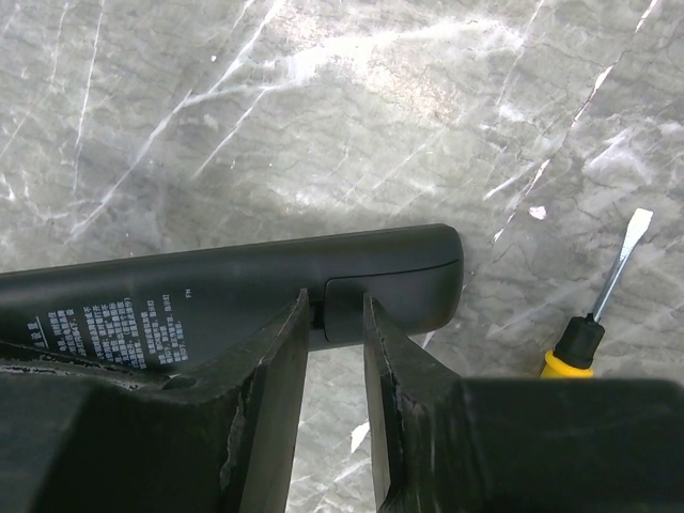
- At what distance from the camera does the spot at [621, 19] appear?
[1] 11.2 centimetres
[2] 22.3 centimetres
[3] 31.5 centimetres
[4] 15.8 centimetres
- 4
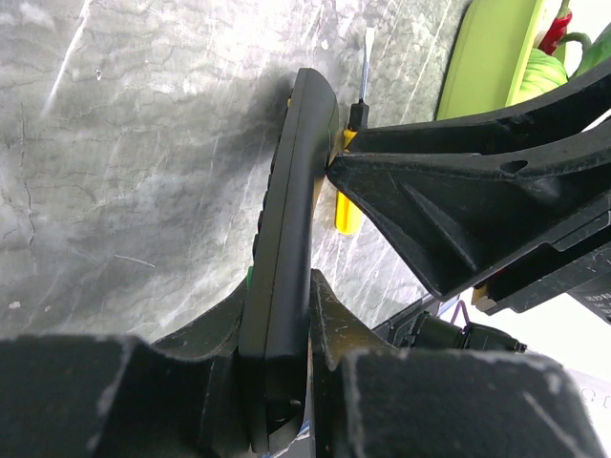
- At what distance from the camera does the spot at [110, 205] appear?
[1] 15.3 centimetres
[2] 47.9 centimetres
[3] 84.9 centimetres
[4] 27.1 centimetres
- 1
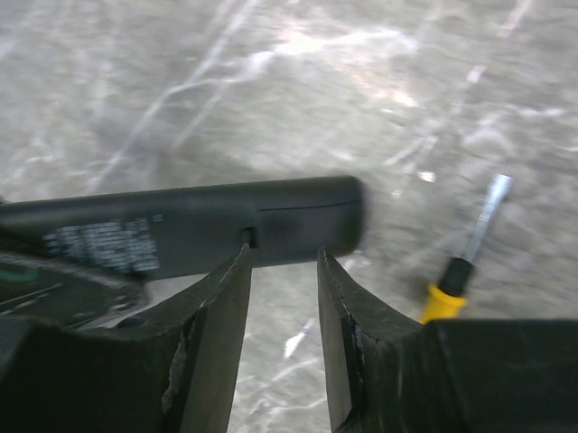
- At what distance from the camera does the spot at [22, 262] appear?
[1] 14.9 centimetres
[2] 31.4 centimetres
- 1
